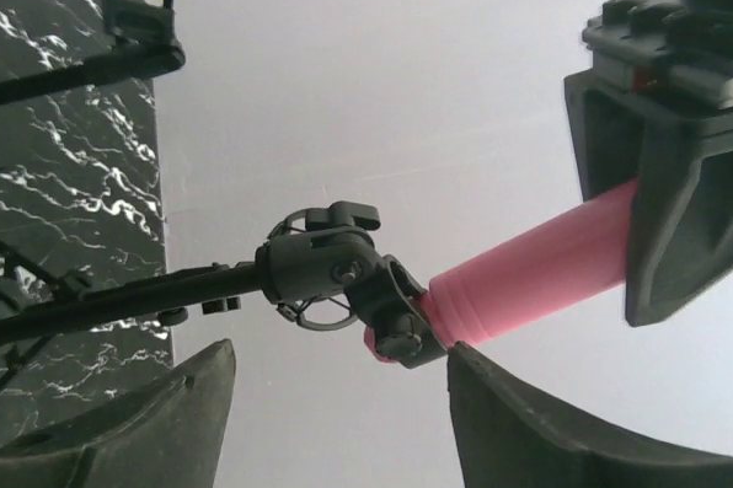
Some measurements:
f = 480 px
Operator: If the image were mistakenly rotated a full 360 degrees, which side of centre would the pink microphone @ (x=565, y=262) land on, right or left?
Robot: Right.
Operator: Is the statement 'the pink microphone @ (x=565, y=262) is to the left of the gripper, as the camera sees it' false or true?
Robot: False.
